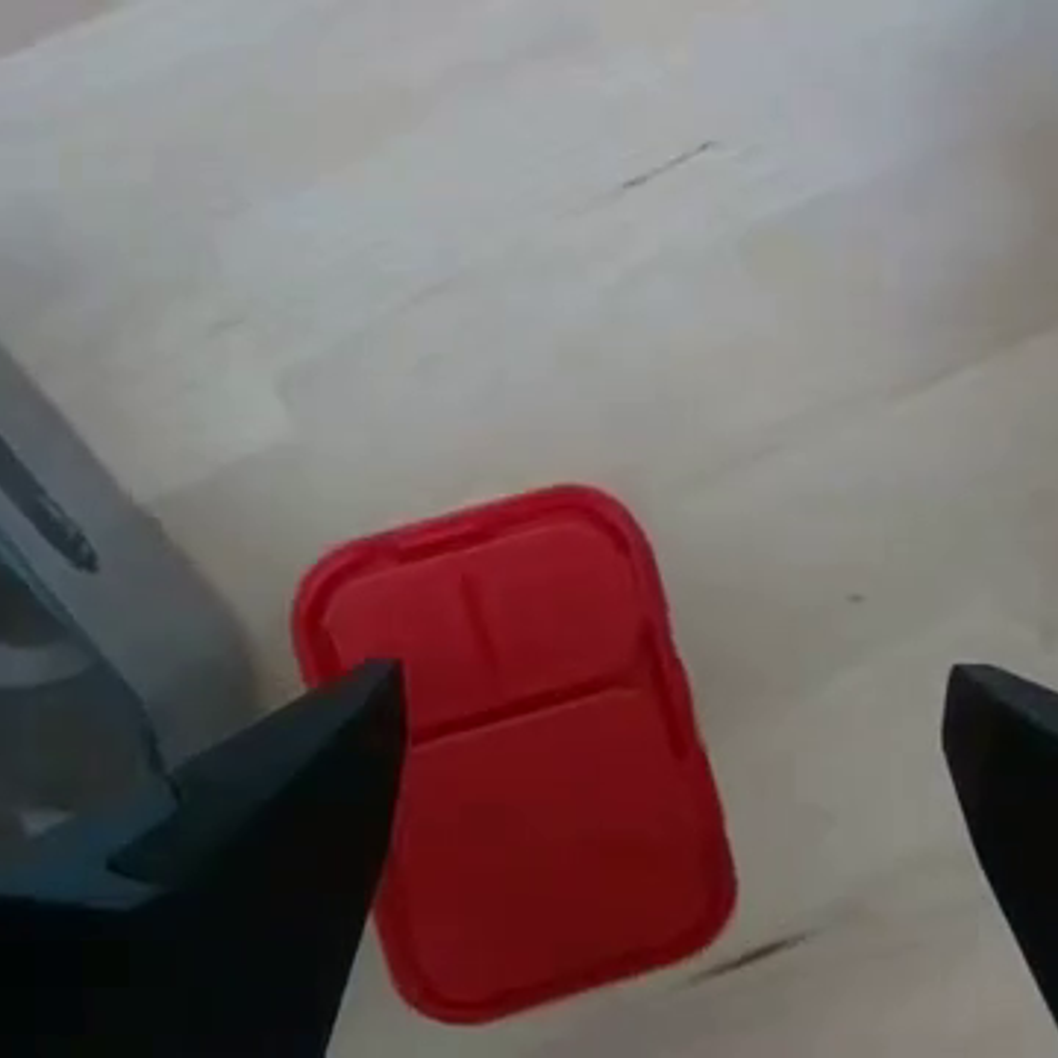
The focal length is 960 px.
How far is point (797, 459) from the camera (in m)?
0.213
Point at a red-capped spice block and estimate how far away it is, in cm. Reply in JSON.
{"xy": [562, 871], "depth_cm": 12.2}
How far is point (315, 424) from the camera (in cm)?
20.1
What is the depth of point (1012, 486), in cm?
21.9
